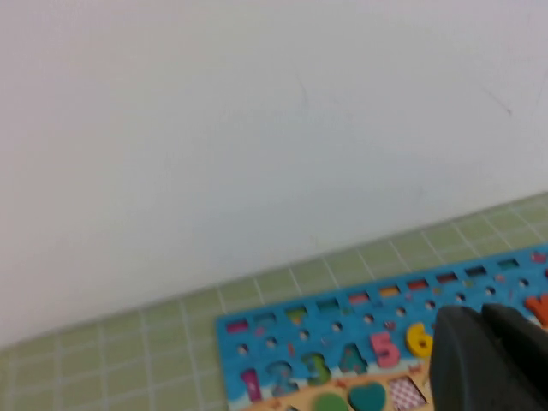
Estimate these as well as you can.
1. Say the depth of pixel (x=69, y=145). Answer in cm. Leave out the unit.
50.7
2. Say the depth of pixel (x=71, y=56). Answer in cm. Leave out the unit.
45.6
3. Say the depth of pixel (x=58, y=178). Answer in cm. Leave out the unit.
52.6
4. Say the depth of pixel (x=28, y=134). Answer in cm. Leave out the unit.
48.9
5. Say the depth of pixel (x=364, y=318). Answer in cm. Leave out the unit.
62.6
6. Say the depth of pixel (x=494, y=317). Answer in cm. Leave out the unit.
10.5
